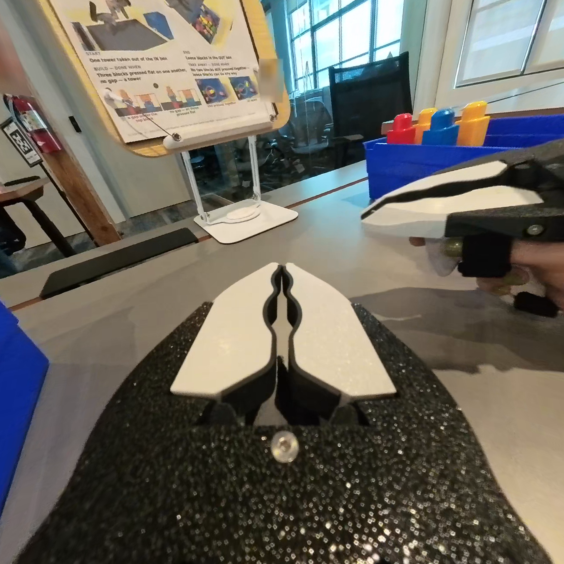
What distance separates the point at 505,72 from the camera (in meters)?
2.828

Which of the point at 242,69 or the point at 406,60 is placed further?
the point at 406,60

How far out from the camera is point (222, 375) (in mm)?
68

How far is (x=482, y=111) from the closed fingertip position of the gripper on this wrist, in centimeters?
41.1

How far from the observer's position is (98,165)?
290.6 centimetres

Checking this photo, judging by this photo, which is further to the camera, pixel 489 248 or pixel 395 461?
pixel 489 248

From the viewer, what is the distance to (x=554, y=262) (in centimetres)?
13.8

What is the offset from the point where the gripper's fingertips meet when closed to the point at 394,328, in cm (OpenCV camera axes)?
(9.9, 5.0, 6.6)

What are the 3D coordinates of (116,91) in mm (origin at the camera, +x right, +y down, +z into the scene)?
(-226, -260, 323)

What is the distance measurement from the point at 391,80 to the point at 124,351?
1.743m

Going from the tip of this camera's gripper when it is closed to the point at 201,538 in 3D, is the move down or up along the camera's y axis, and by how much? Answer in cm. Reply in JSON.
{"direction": "down", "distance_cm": 5.1}

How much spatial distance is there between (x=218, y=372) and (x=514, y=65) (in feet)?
15.083

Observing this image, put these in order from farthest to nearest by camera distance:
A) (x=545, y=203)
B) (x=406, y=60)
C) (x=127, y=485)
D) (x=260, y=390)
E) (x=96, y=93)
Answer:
(x=406, y=60) > (x=96, y=93) > (x=545, y=203) > (x=260, y=390) > (x=127, y=485)

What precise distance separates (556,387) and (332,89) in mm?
1563

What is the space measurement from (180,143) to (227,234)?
0.157 meters

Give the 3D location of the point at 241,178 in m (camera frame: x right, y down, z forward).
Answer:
(-0.560, -1.424, 3.255)

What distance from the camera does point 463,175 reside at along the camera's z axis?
0.525 ft

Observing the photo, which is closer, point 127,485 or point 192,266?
point 127,485

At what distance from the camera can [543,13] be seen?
244.7cm

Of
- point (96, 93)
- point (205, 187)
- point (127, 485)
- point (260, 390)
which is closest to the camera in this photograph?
point (127, 485)

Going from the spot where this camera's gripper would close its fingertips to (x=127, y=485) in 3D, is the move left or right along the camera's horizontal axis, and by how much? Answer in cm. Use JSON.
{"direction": "left", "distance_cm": 2.9}

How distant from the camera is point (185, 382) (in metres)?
0.066

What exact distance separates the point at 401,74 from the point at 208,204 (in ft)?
8.441

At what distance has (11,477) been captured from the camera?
157 mm

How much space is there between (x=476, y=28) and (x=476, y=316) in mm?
4636

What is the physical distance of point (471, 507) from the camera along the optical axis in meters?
0.042

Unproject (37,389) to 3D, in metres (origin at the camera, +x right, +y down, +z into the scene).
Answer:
(-0.216, 0.095, 0.209)
